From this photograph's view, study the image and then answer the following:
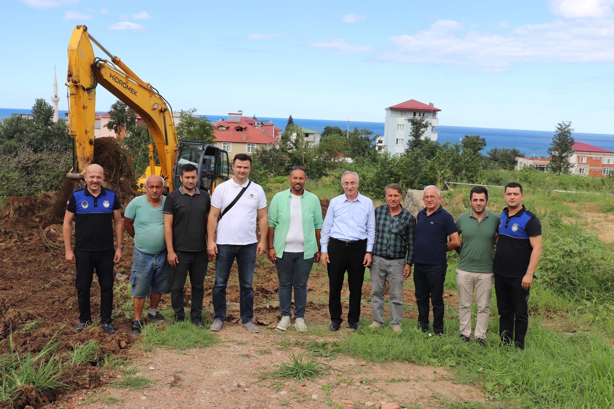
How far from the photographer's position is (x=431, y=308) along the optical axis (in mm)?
6645

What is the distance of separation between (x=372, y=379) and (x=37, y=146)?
28531mm

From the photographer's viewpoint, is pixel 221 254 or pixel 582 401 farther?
pixel 221 254

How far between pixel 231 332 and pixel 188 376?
3.67 feet

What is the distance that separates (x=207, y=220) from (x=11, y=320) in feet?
7.98

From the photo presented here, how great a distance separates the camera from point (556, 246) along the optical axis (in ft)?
22.7

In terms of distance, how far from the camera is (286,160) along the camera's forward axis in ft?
181

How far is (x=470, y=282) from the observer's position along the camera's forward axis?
187 inches

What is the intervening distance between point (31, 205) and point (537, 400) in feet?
34.3

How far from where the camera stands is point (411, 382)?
4055 millimetres

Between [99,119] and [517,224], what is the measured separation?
2951 inches

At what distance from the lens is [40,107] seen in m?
38.3

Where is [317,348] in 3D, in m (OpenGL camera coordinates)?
(0.11, -1.45, -4.71)

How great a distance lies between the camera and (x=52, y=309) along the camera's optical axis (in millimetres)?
6082

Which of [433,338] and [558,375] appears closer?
[558,375]

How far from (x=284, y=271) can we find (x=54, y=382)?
94.3 inches

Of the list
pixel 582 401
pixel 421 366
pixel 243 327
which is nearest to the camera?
pixel 582 401

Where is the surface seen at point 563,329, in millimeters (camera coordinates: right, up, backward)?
(3078, -1495, -5594)

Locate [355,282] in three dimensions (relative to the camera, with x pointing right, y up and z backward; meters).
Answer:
(0.54, -0.88, -5.24)

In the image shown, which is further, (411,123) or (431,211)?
(411,123)

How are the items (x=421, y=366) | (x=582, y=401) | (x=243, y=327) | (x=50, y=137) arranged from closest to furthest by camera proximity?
1. (x=582, y=401)
2. (x=421, y=366)
3. (x=243, y=327)
4. (x=50, y=137)

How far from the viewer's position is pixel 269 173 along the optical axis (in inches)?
1212

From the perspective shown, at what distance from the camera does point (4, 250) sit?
895cm
